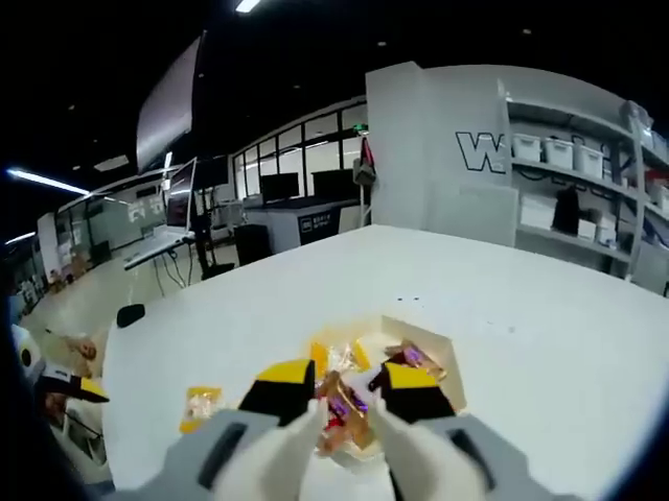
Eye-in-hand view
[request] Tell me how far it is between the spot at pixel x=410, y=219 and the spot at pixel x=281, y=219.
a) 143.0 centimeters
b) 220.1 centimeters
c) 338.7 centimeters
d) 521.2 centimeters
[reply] a
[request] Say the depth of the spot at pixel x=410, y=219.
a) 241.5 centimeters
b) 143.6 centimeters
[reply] a
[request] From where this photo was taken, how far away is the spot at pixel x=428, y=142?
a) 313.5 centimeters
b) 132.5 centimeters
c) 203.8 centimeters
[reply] c
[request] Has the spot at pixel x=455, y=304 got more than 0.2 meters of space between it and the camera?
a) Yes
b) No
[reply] a
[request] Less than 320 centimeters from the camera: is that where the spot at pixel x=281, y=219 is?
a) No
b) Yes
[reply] b
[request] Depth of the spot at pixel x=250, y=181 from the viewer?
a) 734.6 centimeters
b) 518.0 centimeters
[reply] b
